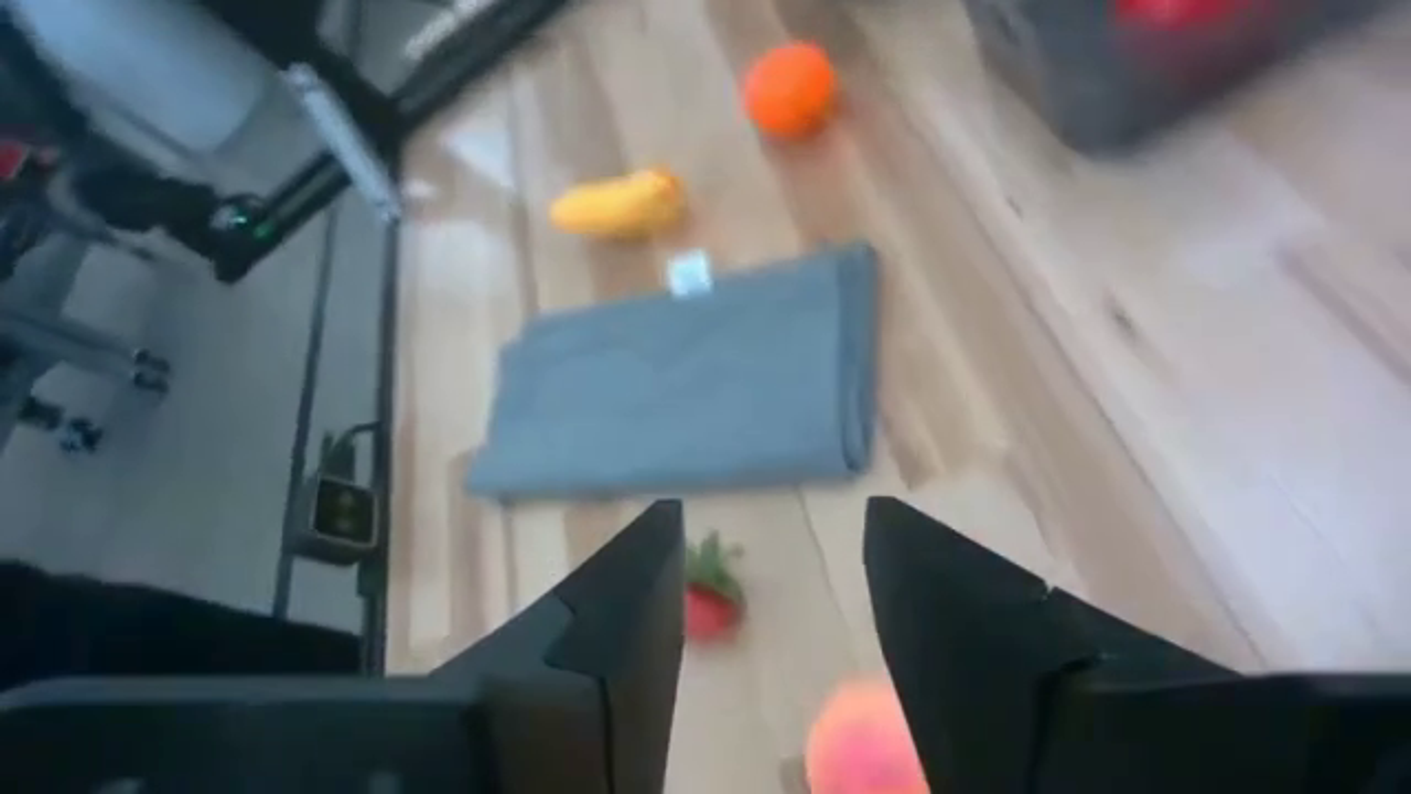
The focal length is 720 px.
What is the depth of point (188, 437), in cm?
273.4
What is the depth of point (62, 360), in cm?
281.1
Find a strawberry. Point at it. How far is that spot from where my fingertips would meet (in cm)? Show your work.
Where the fingertips would meet: pixel (779, 523), depth: about 10.9 cm
Strawberry: pixel (713, 587), depth: about 29.5 cm
Ahead = object depth - fingertip depth = 29.5 - 10.9 = 18.6 cm
Right of the fingertips: about -0.9 cm
Down from the fingertips: about 5.8 cm
Distance = sqrt(ahead^2 + right^2 + down^2) = sqrt(18.6^2 + (-0.9)^2 + 5.8^2) = 19.5 cm
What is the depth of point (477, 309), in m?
0.516
